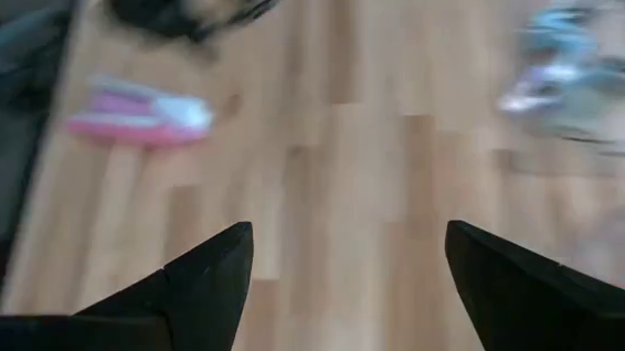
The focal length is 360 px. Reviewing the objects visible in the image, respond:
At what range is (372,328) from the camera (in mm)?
331

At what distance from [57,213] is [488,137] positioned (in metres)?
0.493

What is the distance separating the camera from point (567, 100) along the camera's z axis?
0.365 meters

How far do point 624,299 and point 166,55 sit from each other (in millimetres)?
509

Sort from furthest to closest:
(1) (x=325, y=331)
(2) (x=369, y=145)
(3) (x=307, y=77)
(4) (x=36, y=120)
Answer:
1. (4) (x=36, y=120)
2. (3) (x=307, y=77)
3. (2) (x=369, y=145)
4. (1) (x=325, y=331)

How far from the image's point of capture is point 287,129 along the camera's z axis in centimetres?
40.8

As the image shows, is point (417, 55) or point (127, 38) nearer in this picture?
point (417, 55)

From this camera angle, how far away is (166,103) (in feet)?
1.345

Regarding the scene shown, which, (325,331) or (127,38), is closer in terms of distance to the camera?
(325,331)

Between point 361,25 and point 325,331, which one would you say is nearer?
point 325,331

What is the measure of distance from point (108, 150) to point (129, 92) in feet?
0.247

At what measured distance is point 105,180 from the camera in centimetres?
42.3

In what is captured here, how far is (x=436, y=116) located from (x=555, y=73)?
0.417ft

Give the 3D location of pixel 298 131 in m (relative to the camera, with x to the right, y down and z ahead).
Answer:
(-0.015, -0.050, 0.406)

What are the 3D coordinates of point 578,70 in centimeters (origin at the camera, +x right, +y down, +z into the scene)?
(27.7, -11.0, 36.1)

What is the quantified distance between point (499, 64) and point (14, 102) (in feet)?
2.066

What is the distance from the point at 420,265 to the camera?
0.342 meters

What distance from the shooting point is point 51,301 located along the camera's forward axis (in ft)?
1.267

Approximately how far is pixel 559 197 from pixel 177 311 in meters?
0.385

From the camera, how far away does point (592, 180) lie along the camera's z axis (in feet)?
1.117

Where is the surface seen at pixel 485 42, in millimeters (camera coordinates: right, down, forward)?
(201, -154, 406)

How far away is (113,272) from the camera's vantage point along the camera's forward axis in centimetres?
38.6

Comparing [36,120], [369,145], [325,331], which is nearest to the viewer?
[325,331]
